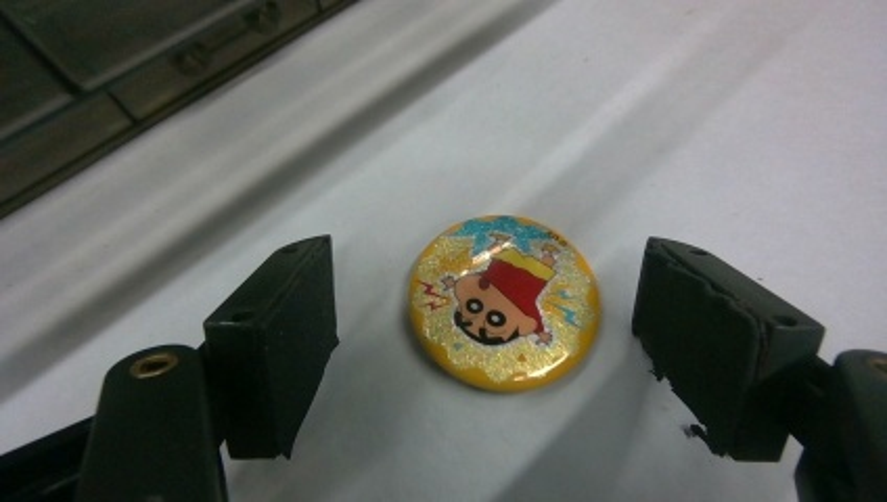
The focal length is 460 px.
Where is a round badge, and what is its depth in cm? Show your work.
Pixel: (503, 285)
Edges: (411, 303), (597, 303)
Size in the image = 597 - 411 = 186 px
Actual size ≈ 4.3 cm
Depth = focal length * actual size / size in the image = 460 * 4.3 / 186 = 10.6 cm
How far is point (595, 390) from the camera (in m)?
0.100
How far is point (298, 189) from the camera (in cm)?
12.9
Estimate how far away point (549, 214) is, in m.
0.121
